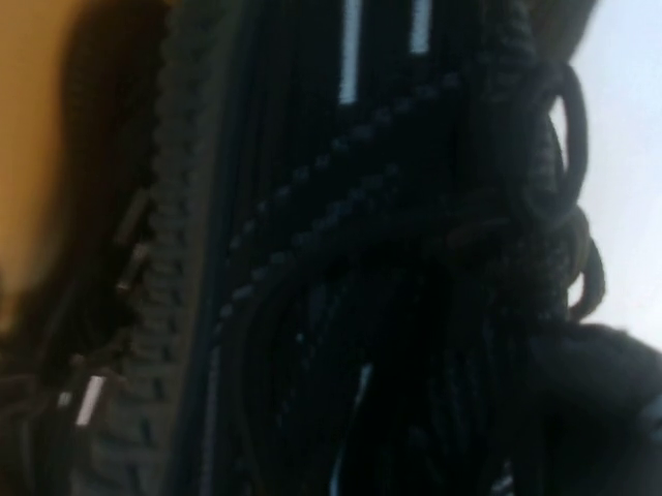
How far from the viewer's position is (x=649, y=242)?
0.43 meters

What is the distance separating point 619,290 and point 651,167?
0.09 m

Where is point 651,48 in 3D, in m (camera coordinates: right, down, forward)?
(0.230, -0.145, 0.439)

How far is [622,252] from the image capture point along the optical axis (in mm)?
443

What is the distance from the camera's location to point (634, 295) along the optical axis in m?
0.44

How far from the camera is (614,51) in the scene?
0.45m

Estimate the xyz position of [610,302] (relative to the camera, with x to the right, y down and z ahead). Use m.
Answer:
(0.205, 0.034, 0.446)

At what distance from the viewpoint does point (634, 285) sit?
43.8cm

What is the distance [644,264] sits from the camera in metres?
0.43

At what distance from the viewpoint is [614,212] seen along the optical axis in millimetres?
448

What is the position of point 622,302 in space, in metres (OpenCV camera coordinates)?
(0.211, 0.033, 0.442)

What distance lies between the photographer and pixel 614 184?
44.8 centimetres

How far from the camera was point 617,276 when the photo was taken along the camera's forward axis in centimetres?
44.4
